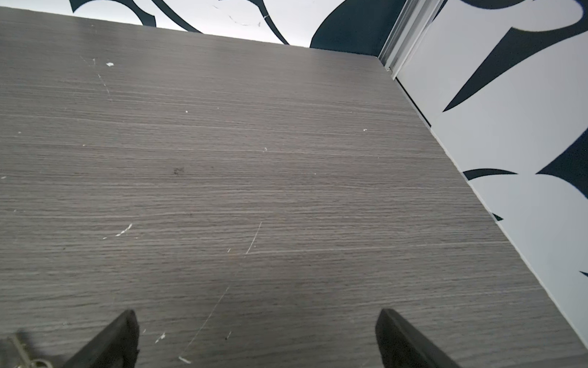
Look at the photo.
> I need the actual distance from the surface at <388, 279> to the surface at <225, 363>, not the on-screen one. Answer in metres. Number only.
0.129
> Checking: how far is the surface at <388, 279> from my camera right now? Answer in metres. Number only.
0.198
> From this vantage point, how far off is the surface at <225, 363>? Answer in metres. Number only.
0.135
> At what distance from the camera does the surface at <503, 161> appear? Answer in metres. Number only.
0.334
> From where this photo was taken, how far away is the surface at <303, 127>? Answer in metres. Number only.
0.284
> Are the camera and the surface at <550, 52> separated by more than 0.2m? Reply YES or NO.
YES
